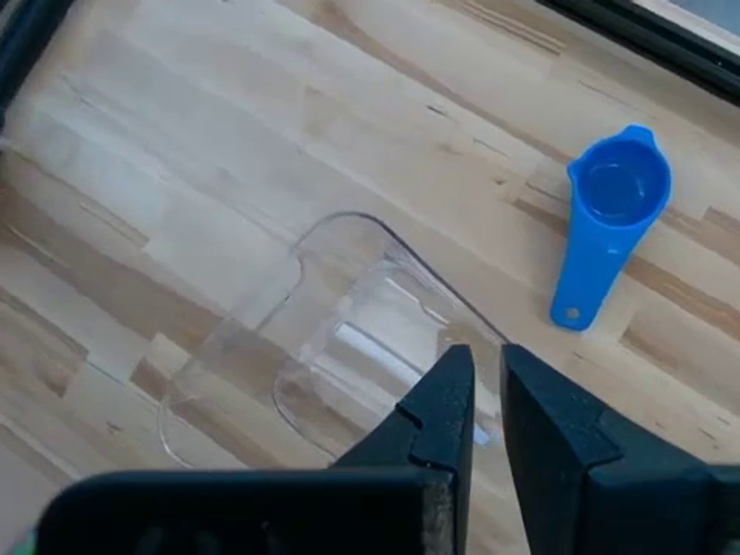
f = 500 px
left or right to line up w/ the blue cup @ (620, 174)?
Right.
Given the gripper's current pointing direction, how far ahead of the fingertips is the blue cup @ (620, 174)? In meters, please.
0.239 metres.
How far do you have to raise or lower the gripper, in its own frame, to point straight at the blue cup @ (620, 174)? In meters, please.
Up: 0.004 metres.
